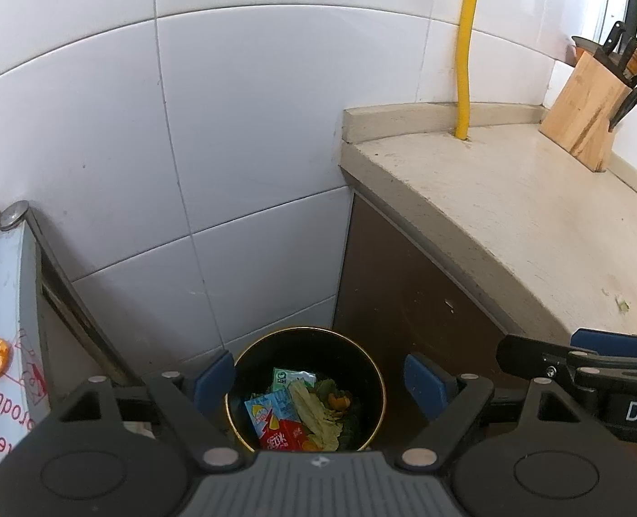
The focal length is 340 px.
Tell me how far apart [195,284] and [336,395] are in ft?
0.95

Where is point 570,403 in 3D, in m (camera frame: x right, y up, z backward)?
(0.070, -0.039, -0.068)

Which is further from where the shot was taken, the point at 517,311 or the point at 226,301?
the point at 226,301

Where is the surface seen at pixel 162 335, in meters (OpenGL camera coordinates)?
(-0.226, -0.108, -0.444)

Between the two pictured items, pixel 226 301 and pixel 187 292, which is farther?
pixel 226 301

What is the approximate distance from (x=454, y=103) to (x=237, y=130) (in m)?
0.34

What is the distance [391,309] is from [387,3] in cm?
41.0

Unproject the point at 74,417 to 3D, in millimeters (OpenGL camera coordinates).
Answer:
(-66, -42, -66)

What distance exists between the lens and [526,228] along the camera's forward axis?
313 millimetres

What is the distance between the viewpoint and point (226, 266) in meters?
0.44

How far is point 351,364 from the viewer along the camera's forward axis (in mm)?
527

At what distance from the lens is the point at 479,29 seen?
385 mm

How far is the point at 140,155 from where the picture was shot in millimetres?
279

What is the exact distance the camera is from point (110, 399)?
0.244 feet

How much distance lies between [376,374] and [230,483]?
0.46m

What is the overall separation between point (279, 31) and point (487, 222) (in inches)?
10.93

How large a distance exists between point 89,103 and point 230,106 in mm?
139

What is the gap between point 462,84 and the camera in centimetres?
41.3

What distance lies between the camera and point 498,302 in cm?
28.1

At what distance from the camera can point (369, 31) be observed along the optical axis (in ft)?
1.05

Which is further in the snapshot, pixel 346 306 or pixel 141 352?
pixel 346 306

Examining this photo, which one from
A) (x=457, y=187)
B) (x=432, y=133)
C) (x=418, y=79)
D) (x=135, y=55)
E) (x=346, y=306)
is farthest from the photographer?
(x=346, y=306)

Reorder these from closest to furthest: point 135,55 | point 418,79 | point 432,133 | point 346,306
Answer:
1. point 135,55
2. point 418,79
3. point 432,133
4. point 346,306
